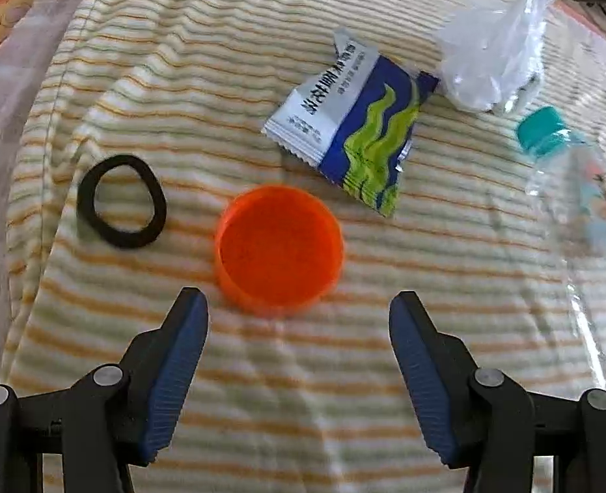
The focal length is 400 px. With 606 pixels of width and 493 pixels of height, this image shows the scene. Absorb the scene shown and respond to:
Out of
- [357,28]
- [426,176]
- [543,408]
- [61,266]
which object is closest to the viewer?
[543,408]

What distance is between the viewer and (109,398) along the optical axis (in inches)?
2.76

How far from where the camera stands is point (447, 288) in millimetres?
175

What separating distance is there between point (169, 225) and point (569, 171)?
0.827 ft

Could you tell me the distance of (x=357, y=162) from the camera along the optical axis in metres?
0.174

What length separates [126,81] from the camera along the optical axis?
0.562 feet

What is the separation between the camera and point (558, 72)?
0.280 metres

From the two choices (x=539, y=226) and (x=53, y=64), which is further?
(x=539, y=226)

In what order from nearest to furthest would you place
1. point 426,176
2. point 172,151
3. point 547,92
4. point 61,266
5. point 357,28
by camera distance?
point 61,266, point 172,151, point 426,176, point 357,28, point 547,92

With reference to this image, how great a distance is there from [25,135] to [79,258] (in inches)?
2.77

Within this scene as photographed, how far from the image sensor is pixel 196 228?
0.517 feet

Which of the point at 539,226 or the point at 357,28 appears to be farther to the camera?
the point at 357,28

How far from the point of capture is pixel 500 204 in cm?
20.2

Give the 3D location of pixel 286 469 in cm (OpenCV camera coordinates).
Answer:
(-0.6, 8.4, 13.3)

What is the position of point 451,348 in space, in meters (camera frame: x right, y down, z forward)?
(0.035, 0.025, 0.090)

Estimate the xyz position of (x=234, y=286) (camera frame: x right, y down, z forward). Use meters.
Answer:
(-0.024, 0.014, 0.140)

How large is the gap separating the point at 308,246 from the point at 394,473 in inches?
3.91

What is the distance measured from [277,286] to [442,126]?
138mm

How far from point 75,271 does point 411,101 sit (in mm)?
172

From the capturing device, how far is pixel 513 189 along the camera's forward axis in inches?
8.21

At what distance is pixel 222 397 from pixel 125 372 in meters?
0.066

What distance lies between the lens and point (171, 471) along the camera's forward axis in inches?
4.87

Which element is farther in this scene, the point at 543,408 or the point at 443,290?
the point at 443,290
